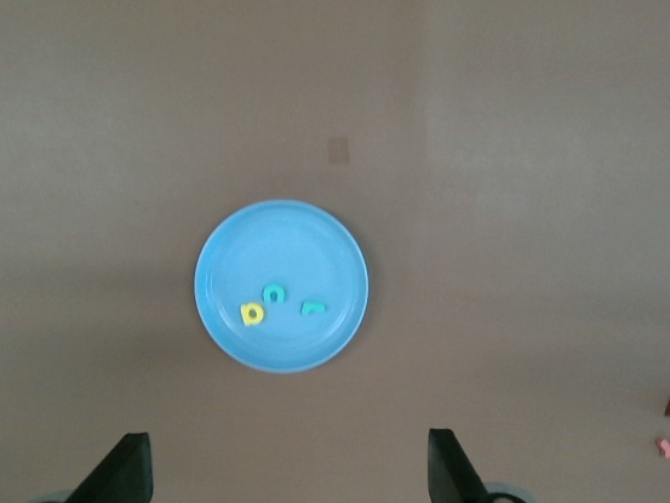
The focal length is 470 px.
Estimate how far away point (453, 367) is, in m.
0.571
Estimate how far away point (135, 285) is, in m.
0.558
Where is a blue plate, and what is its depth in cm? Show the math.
Location: (282, 284)
Opposite edges: (195, 286), (367, 286)
Size in pixels = 367 − 195 = 172 px
Physical size ≈ 19.7 cm
Depth = focal length × physical size ÷ size in pixels = 470 × 19.7 ÷ 172 = 53.8 cm
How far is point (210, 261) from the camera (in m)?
0.543
